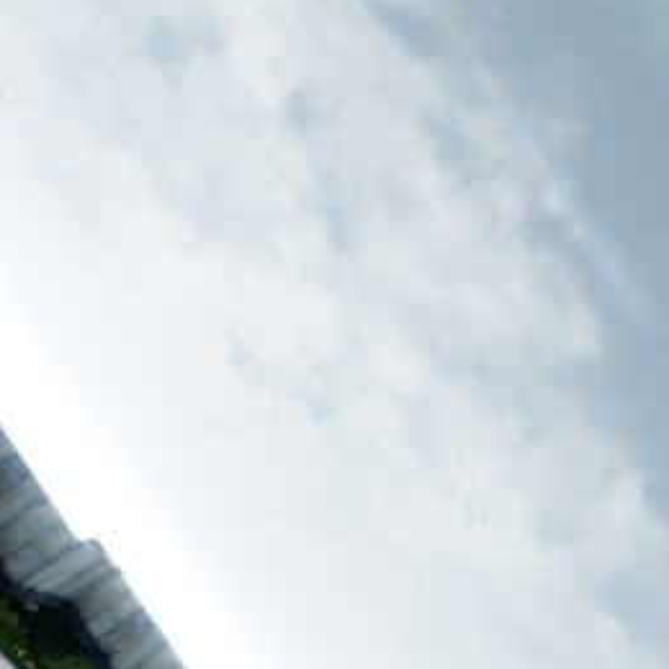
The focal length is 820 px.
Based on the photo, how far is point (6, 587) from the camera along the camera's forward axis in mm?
37938

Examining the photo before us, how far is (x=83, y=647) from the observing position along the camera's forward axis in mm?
48302

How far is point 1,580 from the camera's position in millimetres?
38003

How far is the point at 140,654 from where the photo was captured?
4890 centimetres

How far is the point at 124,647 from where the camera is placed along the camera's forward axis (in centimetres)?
4898

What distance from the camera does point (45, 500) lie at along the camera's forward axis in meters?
39.3

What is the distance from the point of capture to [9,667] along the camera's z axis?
3139cm
